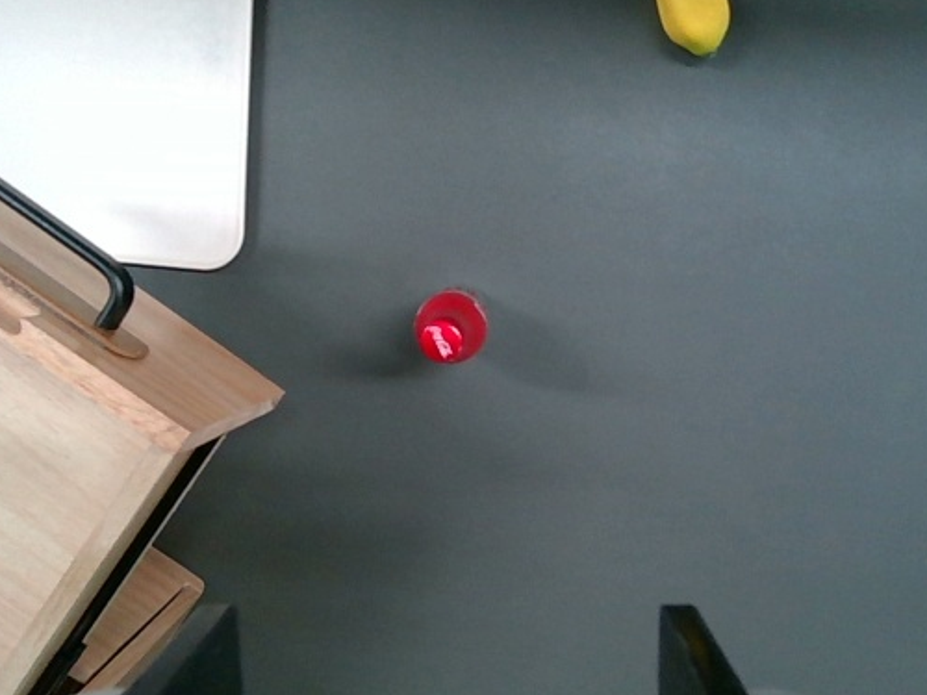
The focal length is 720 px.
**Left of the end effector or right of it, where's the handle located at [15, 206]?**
left

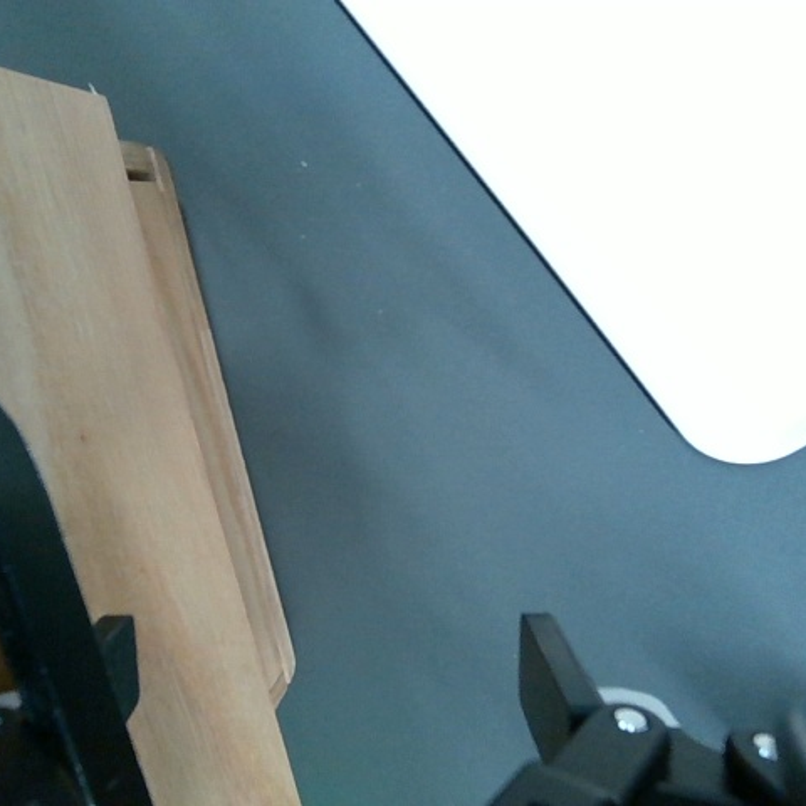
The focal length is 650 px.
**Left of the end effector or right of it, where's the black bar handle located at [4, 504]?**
left

